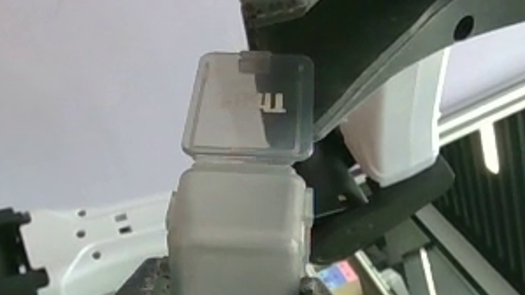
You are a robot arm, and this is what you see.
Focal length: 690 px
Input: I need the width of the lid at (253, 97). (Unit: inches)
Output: Approximately 1.1 inches.
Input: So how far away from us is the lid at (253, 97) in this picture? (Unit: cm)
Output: Roughly 15.2 centimeters from the viewpoint.
